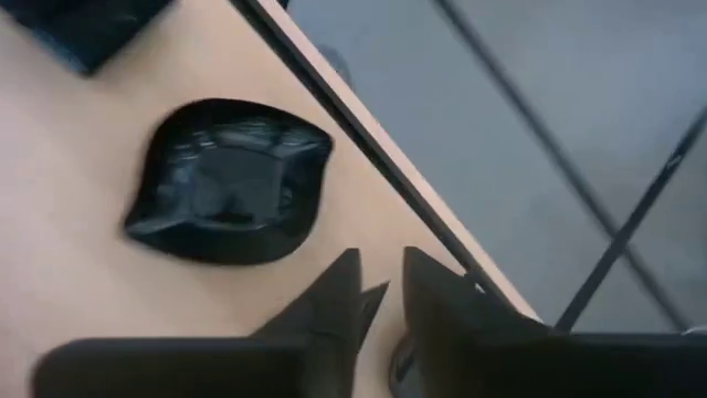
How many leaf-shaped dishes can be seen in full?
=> Just one
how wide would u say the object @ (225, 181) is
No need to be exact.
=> Roughly 9 cm.
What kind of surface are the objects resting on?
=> They are resting on a light, wood-coloured tabletop.
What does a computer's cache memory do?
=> It keeps frequently used data close at hand so the processor can get to it faster.
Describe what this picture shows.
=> A gripper's dark fingers reach over a pale table holding a shiny black leaf-shaped dish and other dark items, with a grey floor beyond the table's edge.
